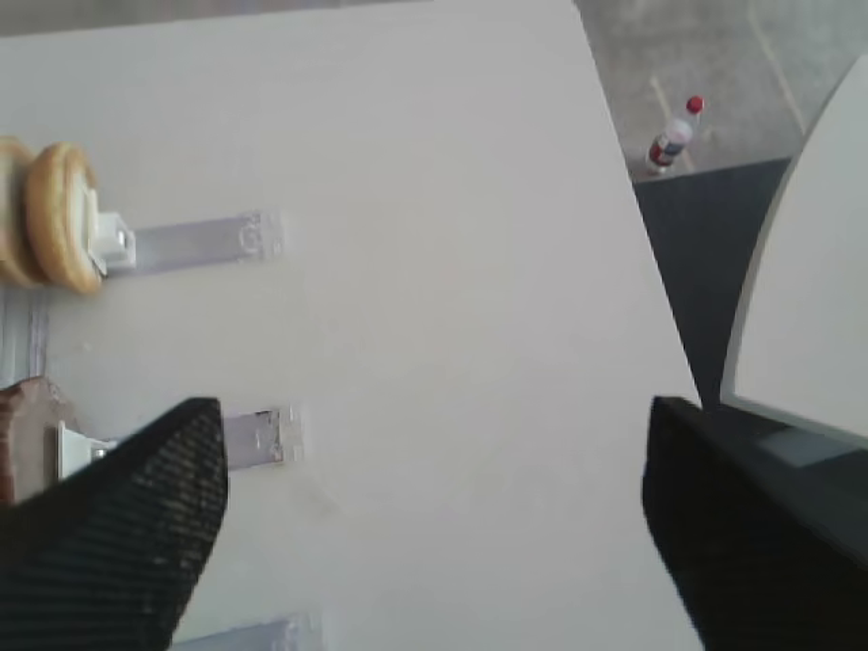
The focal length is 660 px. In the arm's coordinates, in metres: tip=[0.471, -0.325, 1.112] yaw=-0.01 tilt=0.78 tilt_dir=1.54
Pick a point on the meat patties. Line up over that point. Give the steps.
Meat patties: at (27, 434)
Where the gripper would land: (418, 545)
Gap right in the image ≈ -0.211 m
Gap up in the image ≈ 0.050 m
Image right, in the arm's axes = (cos(yaw), sin(yaw)) = (cos(-0.01), sin(-0.01)) = (1.000, -0.010)
Image up, in the arm's axes = (-sin(yaw), cos(yaw)) = (0.010, 1.000)
Move = gap right × image right + gap up × image up = -0.211 × (1.000, -0.010) + 0.050 × (0.010, 1.000) = (-0.210, 0.052) m
Goal = tip + move = (0.471, -0.325) + (-0.210, 0.052) = (0.261, -0.273) m
Distance to move = √((-0.210)² + 0.052²) = 0.216 m
Lined up before moving (within 0.02 m)? 0.216 ≥ 0.02, so no
